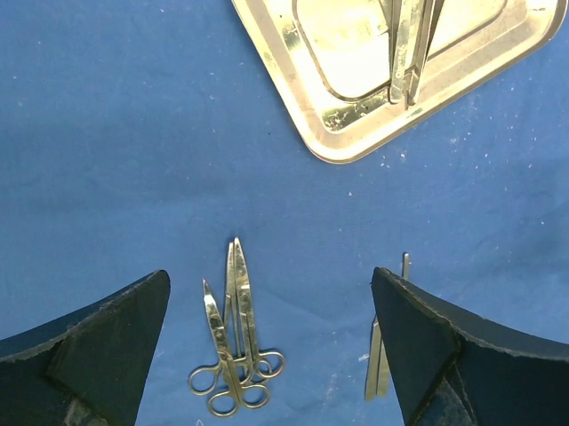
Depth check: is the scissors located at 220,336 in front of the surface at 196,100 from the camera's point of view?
no
